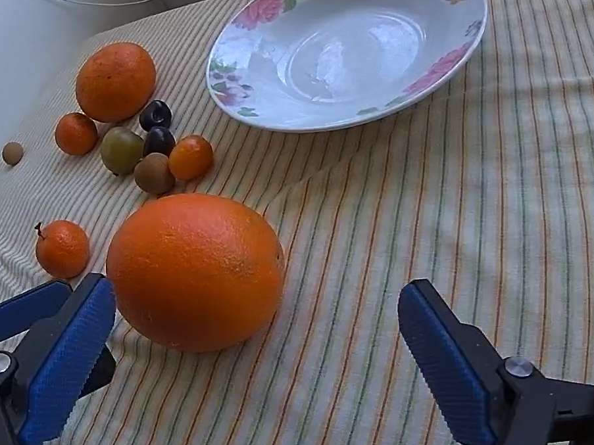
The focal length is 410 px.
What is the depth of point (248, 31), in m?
0.272
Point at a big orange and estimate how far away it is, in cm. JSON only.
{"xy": [195, 272], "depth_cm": 13.1}
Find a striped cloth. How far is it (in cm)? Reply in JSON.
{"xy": [547, 218], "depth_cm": 12.9}
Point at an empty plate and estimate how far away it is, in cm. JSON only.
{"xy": [350, 47], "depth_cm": 24.2}
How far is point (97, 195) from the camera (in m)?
0.276
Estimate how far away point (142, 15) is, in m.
0.636
